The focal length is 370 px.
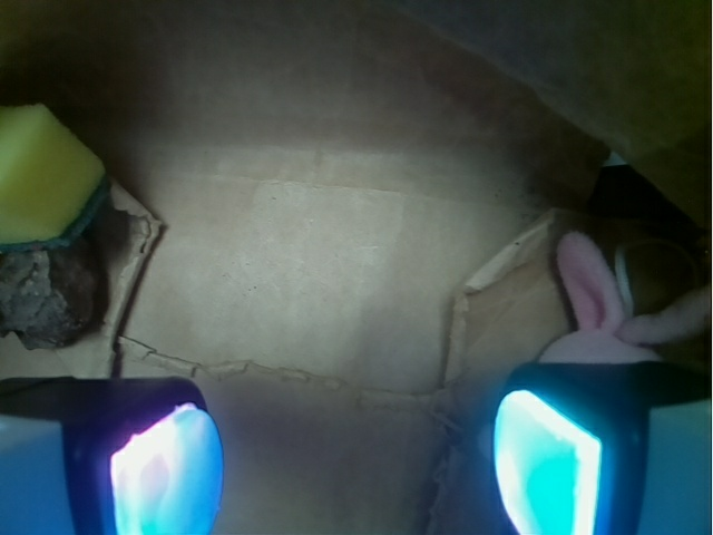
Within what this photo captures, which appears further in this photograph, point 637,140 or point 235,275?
point 235,275

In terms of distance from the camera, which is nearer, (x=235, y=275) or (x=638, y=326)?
(x=638, y=326)

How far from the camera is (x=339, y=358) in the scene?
116mm

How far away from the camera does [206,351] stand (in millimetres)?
116

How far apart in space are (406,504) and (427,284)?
0.229 ft

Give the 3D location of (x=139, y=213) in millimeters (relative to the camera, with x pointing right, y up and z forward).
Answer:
(-62, 18, 112)

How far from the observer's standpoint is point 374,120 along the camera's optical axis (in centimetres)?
11.6

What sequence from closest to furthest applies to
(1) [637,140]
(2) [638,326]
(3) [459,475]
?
(1) [637,140] < (2) [638,326] < (3) [459,475]

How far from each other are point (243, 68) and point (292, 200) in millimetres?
41

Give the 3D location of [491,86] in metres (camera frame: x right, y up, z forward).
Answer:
(0.043, 0.053, 0.102)

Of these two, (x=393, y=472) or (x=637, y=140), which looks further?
(x=393, y=472)

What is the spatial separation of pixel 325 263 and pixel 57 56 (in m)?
0.100

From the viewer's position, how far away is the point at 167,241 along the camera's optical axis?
0.119 meters

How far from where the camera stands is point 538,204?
0.386 ft

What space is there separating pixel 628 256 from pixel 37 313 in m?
0.172

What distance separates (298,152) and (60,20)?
0.074 metres

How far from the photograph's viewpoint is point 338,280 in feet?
0.386

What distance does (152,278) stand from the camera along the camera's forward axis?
11.8cm

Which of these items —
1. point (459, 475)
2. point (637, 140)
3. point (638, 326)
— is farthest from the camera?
point (459, 475)

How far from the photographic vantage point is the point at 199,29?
96 millimetres

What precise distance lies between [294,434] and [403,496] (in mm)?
40

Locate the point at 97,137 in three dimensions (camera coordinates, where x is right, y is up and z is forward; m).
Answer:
(-0.083, 0.046, 0.121)

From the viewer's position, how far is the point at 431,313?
0.116m
